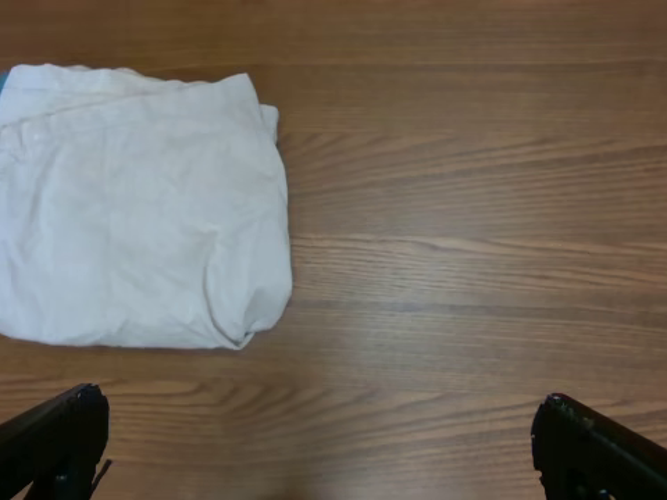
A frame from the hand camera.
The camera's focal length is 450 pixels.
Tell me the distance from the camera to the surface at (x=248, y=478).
45.4 centimeters
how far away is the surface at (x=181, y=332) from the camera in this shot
42.2 centimeters
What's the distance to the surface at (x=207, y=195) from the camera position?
43.3 centimeters
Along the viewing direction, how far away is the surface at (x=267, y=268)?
42.6 centimeters
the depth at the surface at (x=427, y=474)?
45.1 centimeters
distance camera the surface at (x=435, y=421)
46.0 centimeters
